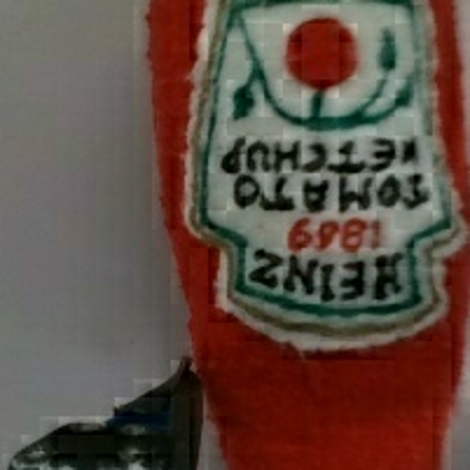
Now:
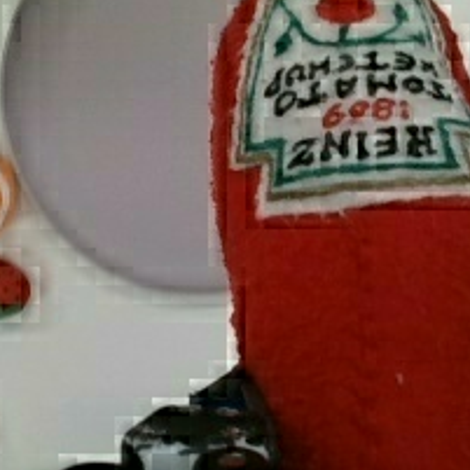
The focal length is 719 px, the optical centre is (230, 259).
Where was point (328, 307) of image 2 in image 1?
moved
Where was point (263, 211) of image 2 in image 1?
moved
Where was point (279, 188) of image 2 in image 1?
moved
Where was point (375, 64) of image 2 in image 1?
moved
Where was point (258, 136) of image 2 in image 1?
moved
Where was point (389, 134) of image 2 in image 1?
moved
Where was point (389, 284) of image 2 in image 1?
moved
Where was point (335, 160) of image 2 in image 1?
moved
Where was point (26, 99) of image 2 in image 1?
out of view
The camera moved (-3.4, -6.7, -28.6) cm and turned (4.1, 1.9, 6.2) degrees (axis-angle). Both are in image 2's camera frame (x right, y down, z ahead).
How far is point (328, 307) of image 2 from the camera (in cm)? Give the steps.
Match in image 1: it moved, so can't triangulate
Depth by eye: about 12.9 cm
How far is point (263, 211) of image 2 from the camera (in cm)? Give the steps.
Match in image 1: it moved, so can't triangulate
Depth by eye: about 14.3 cm
